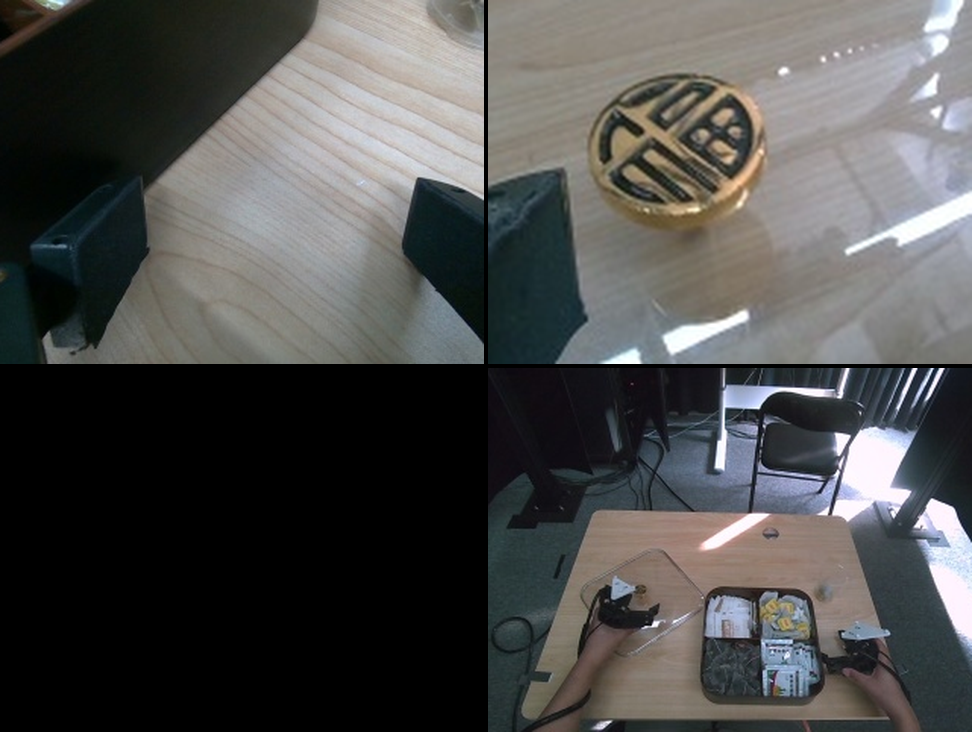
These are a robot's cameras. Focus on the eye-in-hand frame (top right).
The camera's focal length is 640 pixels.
Operator: Please estimate how far the knob @ x=677, y=148 lies from the point at x=736, y=263. Tell me briefly.
Robot: About 1.4 inches.
Operator: In terms of depth, which comes first from the camera: the point at x=744, y=250 or the knob @ x=677, y=148? Tell me briefly.
Robot: That's the knob @ x=677, y=148.
Operator: nearer the camera? the point at x=627, y=154 or the point at x=603, y=4
Tell me briefly.
Robot: The point at x=627, y=154, by the look of it.
Operator: Can you tell how far the point at x=967, y=113 is from the camera? Tell me briefly.
Robot: 6.3 inches or so.
Operator: Need depth of the point at x=736, y=263 from the camera. Tell me briefly.
Robot: 5.6 inches.
